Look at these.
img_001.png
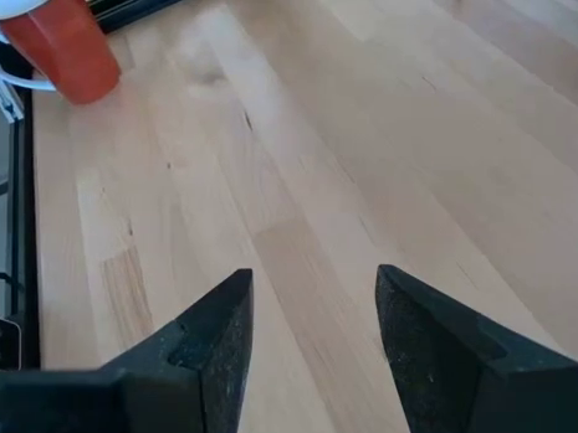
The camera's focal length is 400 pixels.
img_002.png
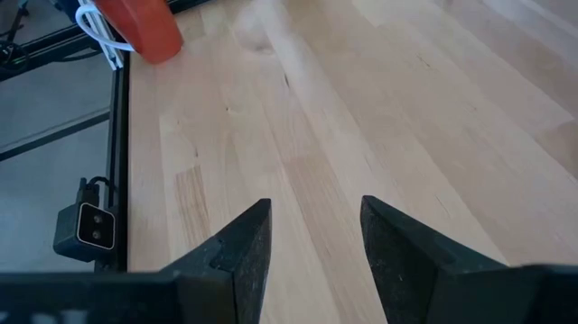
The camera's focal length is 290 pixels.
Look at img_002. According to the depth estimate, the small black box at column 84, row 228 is 281 millimetres from the camera.
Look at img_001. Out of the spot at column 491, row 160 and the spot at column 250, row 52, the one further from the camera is the spot at column 250, row 52.
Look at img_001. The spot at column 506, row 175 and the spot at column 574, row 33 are 180 millimetres apart.
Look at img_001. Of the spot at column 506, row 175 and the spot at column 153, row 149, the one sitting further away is the spot at column 153, row 149.
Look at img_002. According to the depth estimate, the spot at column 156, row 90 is 453 millimetres from the camera.
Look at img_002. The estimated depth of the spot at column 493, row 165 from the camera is 278 millimetres.
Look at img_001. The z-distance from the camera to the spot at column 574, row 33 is 377 millimetres.
